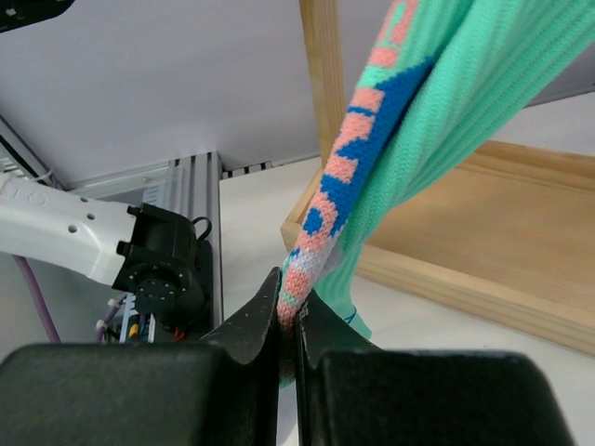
Of the pink-and-blue knit at column 321, row 232 and the spot at pixel column 429, row 291, the one sitting further away is the spot at pixel column 429, row 291.
From the viewpoint of this photo, the spot at pixel column 248, row 149 is 659 mm away.
Ranking the spot at pixel column 525, row 110 and the spot at pixel column 272, row 298 by depth, the farther comes out as the spot at pixel column 525, row 110.
The distance separating the spot at pixel column 0, row 229 and the pink-and-blue knit at column 321, row 232 is roughly 315 mm.
From the spot at pixel column 429, row 291 to the spot at pixel column 525, row 110 it is 398 mm.
The estimated depth of the spot at pixel column 0, row 229 from the camera is 290 mm.
